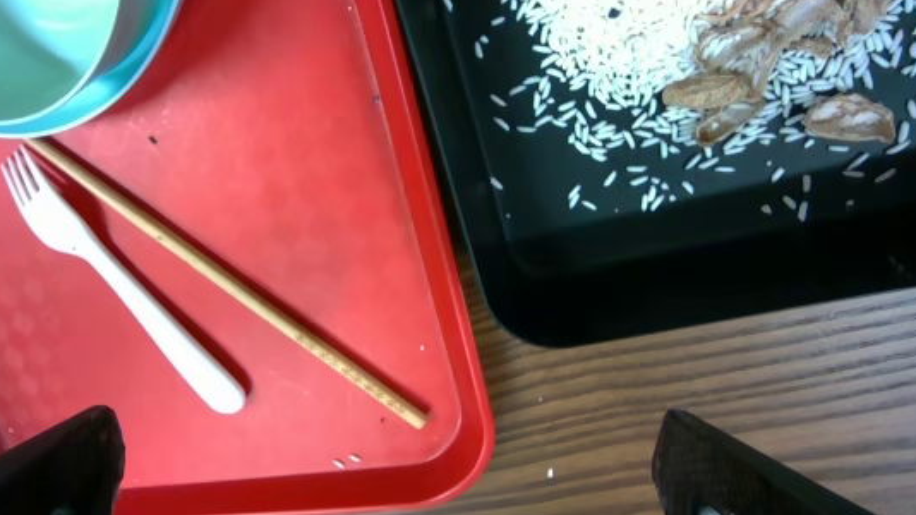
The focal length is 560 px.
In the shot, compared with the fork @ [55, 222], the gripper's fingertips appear lower.
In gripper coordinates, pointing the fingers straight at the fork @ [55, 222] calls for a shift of 15.0 cm to the left and 2.8 cm down.
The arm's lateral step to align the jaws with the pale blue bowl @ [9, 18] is 15.4 cm to the left.
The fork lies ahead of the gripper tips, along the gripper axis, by 15.5 cm.
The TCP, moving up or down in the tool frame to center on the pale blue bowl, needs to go 5.7 cm up.
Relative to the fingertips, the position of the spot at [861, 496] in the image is lower.
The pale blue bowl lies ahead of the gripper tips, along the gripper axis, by 16.6 cm.
